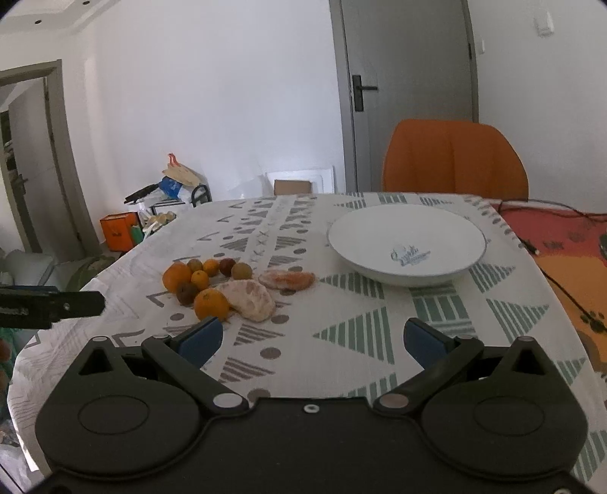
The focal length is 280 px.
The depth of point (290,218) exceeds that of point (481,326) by 277 mm.
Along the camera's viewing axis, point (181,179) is 1827 mm out.
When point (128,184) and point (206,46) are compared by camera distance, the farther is point (128,184).
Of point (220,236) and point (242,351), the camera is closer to point (242,351).
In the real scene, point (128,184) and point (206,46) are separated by 1348 mm, point to point.
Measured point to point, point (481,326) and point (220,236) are 417 mm apart.
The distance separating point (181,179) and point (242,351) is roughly 1899 mm.
